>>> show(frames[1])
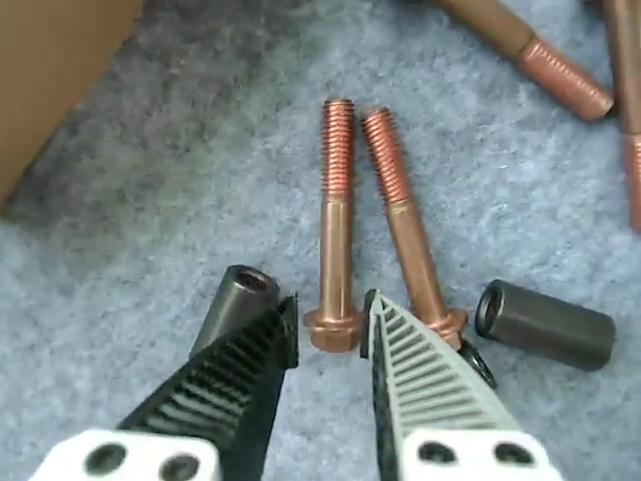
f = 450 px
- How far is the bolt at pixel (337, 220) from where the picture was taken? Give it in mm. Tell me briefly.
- It's about 133 mm away.
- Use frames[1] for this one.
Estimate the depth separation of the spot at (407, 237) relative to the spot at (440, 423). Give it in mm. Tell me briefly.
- Just about 49 mm.
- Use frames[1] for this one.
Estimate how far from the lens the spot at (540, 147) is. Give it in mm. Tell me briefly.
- 130 mm, roughly.
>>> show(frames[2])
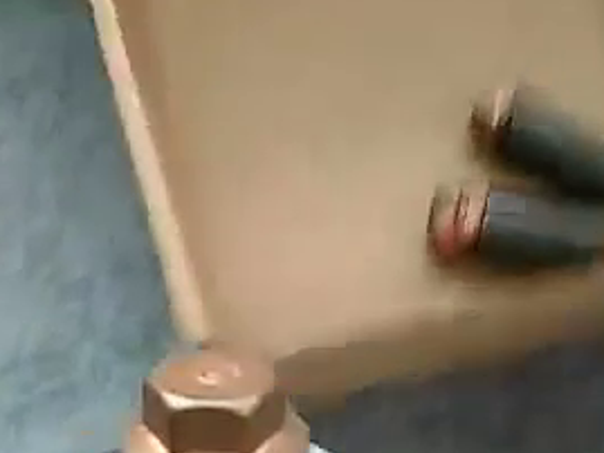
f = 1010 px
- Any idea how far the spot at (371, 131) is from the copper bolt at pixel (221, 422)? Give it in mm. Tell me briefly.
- I'd say 179 mm.
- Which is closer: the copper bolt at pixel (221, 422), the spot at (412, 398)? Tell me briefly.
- The copper bolt at pixel (221, 422) is the nearer one.
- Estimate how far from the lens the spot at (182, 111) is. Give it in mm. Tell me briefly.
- 293 mm from the camera.
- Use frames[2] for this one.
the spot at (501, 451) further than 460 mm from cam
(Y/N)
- N
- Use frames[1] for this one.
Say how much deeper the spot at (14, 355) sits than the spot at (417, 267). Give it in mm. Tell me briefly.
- Roughly 31 mm farther from the camera.
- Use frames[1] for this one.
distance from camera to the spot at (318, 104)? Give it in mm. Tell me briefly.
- Roughly 135 mm.
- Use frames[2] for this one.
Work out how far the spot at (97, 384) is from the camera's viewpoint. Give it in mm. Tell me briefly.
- Roughly 270 mm from the viewpoint.
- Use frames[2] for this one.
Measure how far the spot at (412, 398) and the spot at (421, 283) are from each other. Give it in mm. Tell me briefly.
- My estimate is 30 mm.
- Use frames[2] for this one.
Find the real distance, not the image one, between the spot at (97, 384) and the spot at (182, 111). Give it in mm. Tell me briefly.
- Straight line: 82 mm.
